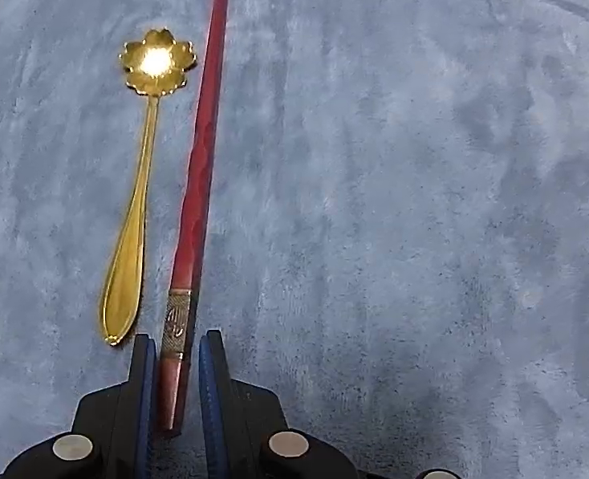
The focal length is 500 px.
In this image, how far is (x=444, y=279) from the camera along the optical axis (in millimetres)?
143

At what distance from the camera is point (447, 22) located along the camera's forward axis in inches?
7.73

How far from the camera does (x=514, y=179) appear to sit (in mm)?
159

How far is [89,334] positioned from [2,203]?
2.49 inches

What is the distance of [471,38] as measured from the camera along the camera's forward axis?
7.55 inches

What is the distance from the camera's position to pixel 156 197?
0.507ft

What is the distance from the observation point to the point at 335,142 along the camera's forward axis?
0.542 feet

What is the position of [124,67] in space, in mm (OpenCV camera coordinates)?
(-64, -67, 177)

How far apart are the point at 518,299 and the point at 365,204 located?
57 millimetres

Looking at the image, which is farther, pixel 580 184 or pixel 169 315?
pixel 580 184

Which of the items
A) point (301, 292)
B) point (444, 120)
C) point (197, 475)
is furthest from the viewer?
point (444, 120)

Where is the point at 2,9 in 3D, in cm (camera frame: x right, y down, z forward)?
(-14.7, -12.4, 20.9)

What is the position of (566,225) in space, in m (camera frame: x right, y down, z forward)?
(0.094, -0.004, 0.151)

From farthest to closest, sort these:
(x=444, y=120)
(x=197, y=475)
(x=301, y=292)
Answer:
1. (x=444, y=120)
2. (x=301, y=292)
3. (x=197, y=475)

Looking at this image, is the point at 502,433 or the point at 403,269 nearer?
the point at 502,433

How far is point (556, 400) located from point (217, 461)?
0.10m

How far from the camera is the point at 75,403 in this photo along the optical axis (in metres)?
0.12

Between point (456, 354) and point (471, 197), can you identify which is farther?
point (471, 197)

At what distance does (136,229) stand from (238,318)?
0.144 feet

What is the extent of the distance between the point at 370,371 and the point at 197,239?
0.206ft

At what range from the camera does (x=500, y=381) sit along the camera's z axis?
12.9cm

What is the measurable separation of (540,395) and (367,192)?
82mm

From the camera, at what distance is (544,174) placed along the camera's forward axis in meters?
0.16
